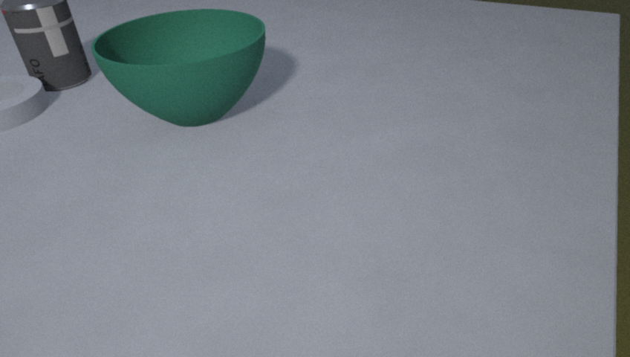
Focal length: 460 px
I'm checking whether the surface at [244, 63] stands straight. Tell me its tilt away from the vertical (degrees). ~12°
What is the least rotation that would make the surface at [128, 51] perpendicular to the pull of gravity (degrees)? ~69°
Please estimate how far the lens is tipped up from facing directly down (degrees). ~54°
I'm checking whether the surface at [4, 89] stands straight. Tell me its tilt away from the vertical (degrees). ~0°
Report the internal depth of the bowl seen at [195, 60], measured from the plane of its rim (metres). ~0.091 meters
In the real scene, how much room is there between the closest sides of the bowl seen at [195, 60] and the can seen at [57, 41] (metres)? ~0.107 meters
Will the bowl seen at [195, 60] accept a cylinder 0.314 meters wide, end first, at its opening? no
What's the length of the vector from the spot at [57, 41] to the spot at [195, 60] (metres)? ~0.174 meters
